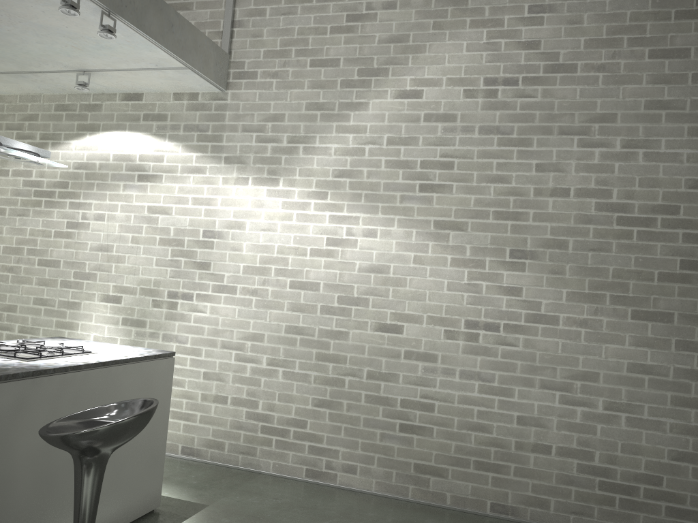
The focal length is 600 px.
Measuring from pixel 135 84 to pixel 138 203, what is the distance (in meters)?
0.98

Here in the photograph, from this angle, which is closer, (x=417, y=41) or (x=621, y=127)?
(x=621, y=127)

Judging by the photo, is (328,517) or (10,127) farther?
(10,127)

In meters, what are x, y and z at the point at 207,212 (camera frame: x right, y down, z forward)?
(-1.16, -0.40, 4.94)

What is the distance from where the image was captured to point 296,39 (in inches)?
190

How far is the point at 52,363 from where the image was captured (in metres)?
2.96

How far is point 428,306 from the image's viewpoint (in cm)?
436

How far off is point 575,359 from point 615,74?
1.96 m

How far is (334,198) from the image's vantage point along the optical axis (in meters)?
4.63

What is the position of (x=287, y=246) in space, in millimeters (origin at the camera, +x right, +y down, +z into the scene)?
(-481, -114, 4716)

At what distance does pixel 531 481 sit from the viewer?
4085 millimetres

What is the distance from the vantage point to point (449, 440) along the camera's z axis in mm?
4261

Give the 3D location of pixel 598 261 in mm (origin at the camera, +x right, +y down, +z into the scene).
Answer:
(1677, -2, 4058)

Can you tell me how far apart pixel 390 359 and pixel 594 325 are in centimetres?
142

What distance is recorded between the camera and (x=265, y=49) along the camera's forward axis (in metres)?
4.89

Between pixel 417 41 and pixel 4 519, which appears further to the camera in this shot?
pixel 417 41

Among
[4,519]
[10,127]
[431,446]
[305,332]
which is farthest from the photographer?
[10,127]

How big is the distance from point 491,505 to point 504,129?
263 centimetres

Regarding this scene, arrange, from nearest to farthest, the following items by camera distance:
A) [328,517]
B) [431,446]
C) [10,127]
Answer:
[328,517] < [431,446] < [10,127]

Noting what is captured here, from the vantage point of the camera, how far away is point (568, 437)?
159 inches

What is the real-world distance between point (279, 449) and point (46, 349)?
205cm

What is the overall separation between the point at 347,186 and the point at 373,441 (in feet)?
6.26

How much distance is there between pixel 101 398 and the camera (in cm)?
316
